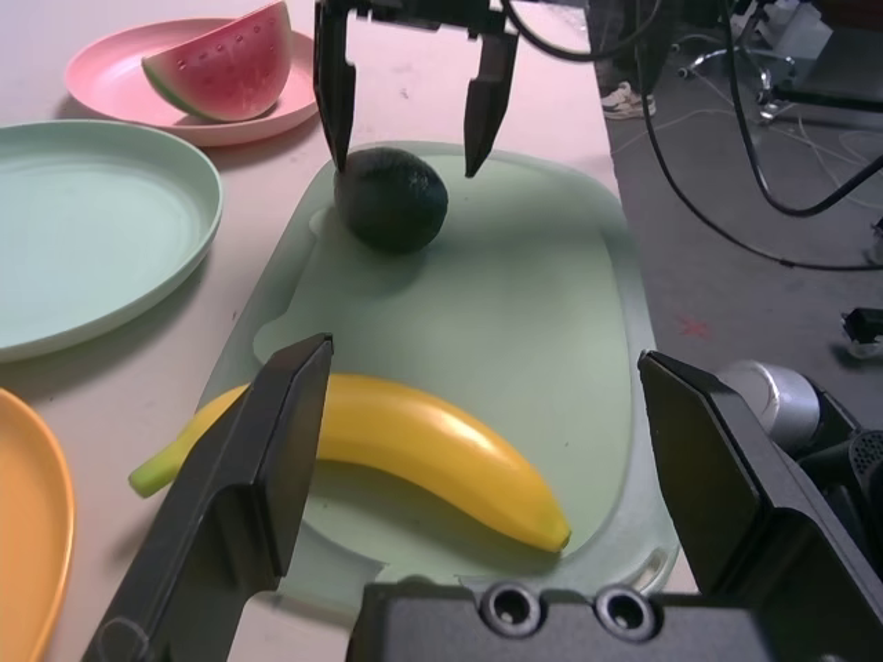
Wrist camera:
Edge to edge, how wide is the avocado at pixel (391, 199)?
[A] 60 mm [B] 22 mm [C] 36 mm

A

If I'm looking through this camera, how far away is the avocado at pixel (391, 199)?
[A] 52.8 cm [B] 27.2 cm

B

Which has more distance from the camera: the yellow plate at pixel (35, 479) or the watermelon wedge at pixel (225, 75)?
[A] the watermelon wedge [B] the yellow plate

A

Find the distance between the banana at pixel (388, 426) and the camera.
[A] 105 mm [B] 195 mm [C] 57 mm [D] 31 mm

B

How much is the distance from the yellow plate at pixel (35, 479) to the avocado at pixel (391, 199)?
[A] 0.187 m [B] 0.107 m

A

